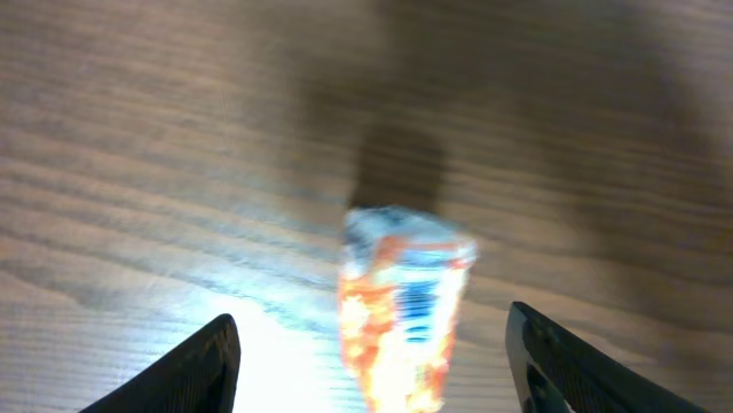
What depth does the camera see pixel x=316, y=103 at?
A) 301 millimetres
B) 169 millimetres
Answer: B) 169 millimetres
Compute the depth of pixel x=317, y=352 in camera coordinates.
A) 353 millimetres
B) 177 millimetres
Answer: B) 177 millimetres
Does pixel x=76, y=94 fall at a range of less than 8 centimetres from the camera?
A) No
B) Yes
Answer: A) No
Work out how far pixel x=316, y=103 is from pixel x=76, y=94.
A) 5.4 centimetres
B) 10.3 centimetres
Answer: B) 10.3 centimetres
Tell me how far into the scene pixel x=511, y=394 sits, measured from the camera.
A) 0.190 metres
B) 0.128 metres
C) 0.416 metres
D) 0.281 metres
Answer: A) 0.190 metres
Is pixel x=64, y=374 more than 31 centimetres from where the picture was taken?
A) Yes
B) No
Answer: B) No
